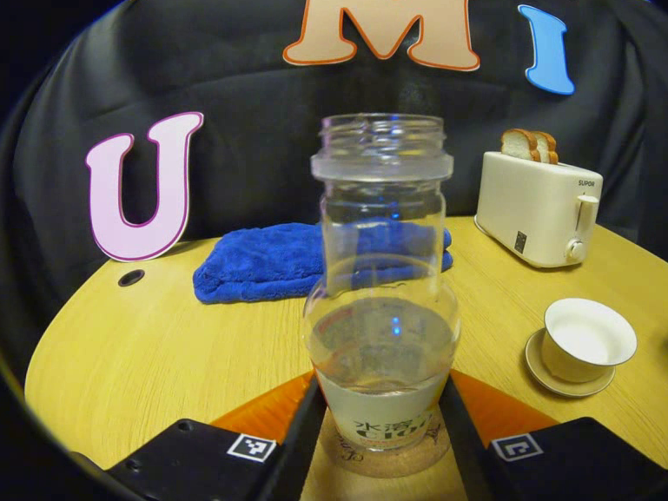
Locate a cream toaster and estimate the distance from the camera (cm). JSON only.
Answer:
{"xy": [537, 207], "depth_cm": 28.3}

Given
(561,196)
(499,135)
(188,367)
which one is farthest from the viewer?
(499,135)

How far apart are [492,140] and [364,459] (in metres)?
0.58

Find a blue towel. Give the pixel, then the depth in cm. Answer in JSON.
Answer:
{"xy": [255, 260], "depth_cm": 33.6}

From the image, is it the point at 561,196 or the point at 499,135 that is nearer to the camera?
the point at 561,196

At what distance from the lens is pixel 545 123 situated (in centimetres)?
39.5

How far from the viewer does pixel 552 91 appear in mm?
352

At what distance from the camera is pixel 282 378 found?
197mm

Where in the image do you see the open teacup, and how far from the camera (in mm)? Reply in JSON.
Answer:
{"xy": [588, 339], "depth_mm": 137}

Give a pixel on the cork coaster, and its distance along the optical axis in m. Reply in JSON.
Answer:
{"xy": [386, 458], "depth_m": 0.112}

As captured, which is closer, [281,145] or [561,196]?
[561,196]

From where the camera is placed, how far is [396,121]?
0.07 metres

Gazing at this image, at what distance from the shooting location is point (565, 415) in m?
0.11

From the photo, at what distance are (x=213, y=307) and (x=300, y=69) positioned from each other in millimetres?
408

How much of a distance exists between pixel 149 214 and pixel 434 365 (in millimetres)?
542

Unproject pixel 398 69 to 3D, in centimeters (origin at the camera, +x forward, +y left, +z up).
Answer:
(36.2, -8.9, 34.5)

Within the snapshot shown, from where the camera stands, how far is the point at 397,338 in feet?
0.28

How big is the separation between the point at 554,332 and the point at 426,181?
17.7cm

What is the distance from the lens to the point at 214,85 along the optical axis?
0.35 m

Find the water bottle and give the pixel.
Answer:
[381,304]

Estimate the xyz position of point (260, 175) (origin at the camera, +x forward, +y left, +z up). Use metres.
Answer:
(0.450, 0.130, 0.143)

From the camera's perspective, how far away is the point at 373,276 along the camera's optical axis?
0.281 ft
